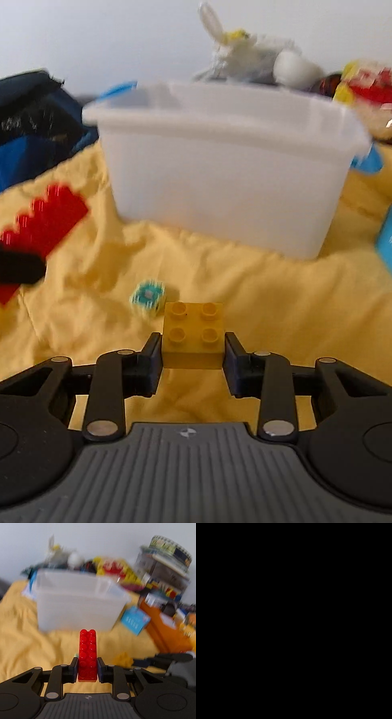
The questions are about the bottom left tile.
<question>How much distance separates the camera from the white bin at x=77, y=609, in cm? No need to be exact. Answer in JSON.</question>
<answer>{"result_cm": 30}</answer>
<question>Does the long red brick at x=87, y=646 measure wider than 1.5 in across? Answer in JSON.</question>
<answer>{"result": false}</answer>
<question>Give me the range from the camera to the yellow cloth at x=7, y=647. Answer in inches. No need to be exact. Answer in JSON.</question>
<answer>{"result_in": 10}</answer>
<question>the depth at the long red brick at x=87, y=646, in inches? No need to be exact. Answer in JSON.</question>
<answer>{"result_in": 6}</answer>
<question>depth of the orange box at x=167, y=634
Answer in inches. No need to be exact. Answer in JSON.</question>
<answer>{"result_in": 15}</answer>
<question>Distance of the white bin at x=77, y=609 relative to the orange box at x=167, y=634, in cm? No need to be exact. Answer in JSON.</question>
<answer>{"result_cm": 34}</answer>
